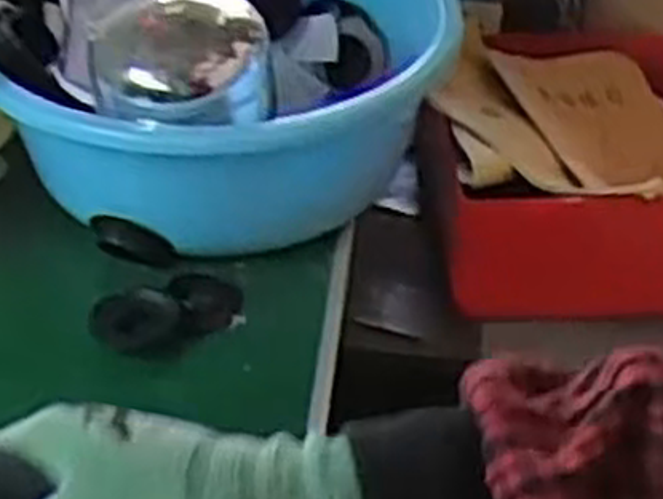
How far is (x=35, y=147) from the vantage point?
81.6cm

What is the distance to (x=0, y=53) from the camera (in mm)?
781

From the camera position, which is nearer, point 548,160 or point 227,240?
point 227,240

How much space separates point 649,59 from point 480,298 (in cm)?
62.7

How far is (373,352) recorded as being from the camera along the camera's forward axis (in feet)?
3.498

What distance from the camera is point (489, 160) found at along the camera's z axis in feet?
3.552

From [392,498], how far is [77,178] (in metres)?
0.464

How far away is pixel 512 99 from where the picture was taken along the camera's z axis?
1.237 meters

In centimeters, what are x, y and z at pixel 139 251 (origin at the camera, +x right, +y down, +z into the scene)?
(-13.4, 0.2, 88.1)

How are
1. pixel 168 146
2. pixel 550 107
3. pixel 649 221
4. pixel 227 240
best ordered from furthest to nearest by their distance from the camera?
pixel 550 107, pixel 649 221, pixel 227 240, pixel 168 146

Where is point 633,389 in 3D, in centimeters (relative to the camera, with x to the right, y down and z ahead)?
(8.6, 4.0, 35.7)

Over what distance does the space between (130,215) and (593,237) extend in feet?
1.644

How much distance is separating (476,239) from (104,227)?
0.406m

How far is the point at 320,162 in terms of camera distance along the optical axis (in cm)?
88.2

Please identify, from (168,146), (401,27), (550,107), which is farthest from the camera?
(550,107)

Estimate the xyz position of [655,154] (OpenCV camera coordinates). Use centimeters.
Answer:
(35.5, -10.4, 138.9)

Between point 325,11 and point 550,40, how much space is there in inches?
19.92

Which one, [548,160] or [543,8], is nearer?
[548,160]

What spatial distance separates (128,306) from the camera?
83.1 centimetres

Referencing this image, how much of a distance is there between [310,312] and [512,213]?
0.256 m

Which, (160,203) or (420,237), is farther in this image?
(420,237)

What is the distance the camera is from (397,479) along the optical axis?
1109 millimetres

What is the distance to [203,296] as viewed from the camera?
2.837 ft
